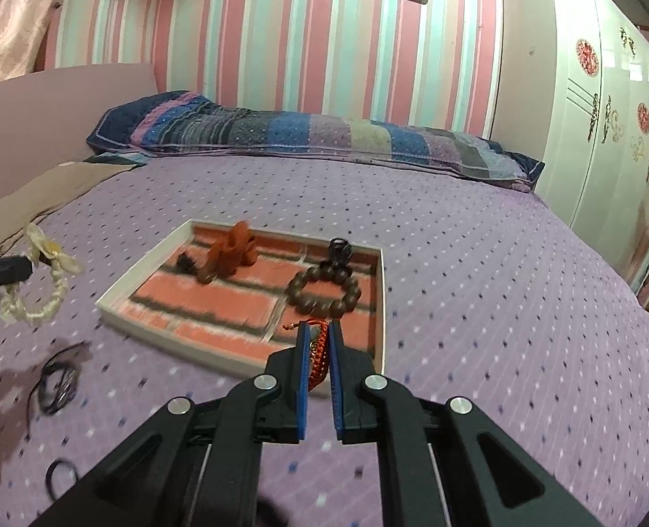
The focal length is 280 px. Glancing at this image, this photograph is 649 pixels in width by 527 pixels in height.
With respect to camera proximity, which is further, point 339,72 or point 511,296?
point 339,72

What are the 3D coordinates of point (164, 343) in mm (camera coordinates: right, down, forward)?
(-165, 84, 244)

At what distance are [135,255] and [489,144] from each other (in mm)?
1730

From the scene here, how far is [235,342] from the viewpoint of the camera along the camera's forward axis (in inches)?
11.10

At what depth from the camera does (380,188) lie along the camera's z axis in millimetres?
785

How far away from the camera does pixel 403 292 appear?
0.389 metres

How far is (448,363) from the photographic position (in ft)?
0.930

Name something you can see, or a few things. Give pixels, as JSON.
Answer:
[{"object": "red string bracelet", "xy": [318, 357]}, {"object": "black cord bracelet", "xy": [58, 379]}, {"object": "black hair tie", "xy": [61, 472]}]

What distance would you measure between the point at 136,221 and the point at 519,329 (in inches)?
29.21

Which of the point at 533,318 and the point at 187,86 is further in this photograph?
the point at 187,86

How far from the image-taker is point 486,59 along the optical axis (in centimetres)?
117.9

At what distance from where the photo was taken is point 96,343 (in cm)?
23.4

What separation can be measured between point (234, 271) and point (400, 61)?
163.0 centimetres

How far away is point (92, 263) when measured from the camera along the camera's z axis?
0.354 meters

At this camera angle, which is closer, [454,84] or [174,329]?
[174,329]

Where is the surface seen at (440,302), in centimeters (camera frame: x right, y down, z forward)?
(16.9, 5.7, 37.6)

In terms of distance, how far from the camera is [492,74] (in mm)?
1233

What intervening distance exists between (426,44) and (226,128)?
130.2 cm
